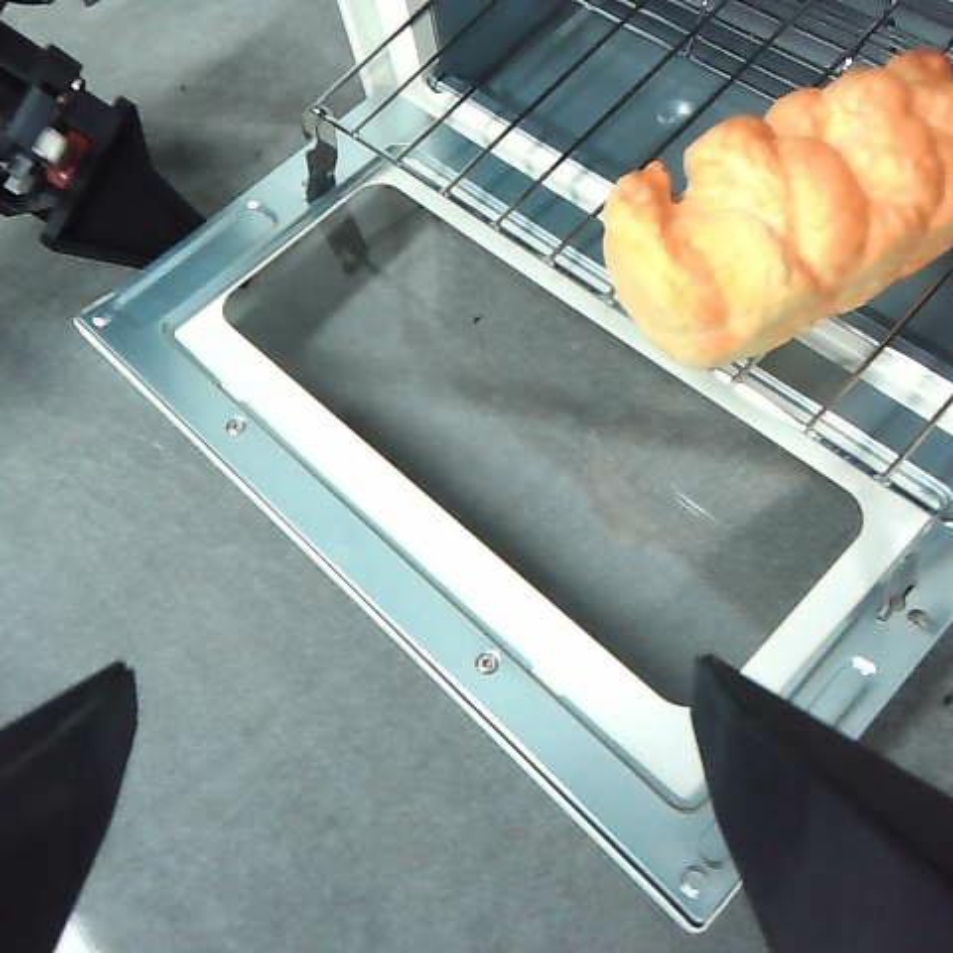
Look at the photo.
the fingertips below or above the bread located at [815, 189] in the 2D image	below
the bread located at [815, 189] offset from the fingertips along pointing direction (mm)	125
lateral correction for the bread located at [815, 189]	right
